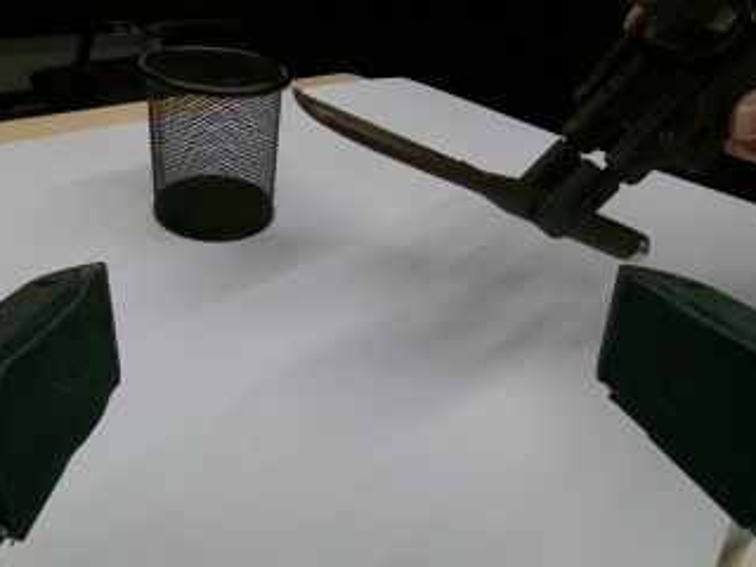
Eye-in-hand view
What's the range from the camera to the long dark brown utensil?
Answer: 25.7 centimeters
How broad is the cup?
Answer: 7.4 centimeters
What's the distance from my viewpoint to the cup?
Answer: 27.1 centimeters
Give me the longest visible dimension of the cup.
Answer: 12.5 centimeters
